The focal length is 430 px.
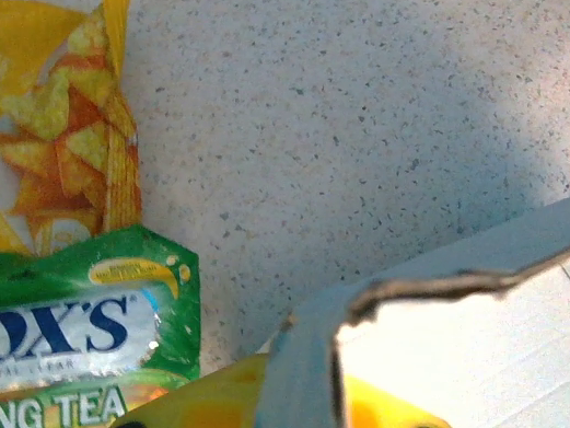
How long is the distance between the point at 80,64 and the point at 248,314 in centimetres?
12.9

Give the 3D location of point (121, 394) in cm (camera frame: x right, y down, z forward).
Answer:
(-5.9, 6.5, 15.0)

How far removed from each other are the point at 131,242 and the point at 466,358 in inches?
6.87

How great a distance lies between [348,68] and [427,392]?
175mm

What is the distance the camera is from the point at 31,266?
0.15 meters

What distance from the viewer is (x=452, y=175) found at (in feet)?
0.79

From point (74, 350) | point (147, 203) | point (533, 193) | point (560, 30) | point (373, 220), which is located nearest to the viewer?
point (74, 350)

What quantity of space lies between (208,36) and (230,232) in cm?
10.2

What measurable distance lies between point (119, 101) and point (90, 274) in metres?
0.07

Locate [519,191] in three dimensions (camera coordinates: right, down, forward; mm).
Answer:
(136, -13, 251)

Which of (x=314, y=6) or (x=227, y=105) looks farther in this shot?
(x=314, y=6)

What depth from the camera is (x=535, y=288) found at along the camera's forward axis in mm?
231

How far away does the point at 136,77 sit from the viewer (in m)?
0.21

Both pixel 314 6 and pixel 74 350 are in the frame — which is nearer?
pixel 74 350

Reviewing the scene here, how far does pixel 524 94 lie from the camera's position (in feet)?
0.87

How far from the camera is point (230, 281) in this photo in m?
0.20

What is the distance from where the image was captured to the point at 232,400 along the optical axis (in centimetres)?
7.0

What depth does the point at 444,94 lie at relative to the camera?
250mm

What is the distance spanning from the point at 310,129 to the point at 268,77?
1.38 inches

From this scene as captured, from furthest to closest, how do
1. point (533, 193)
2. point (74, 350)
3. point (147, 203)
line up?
point (533, 193)
point (147, 203)
point (74, 350)

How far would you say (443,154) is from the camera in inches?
9.54

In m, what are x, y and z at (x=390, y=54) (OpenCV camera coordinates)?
(0.060, -0.091, 0.245)

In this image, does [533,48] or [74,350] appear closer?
[74,350]
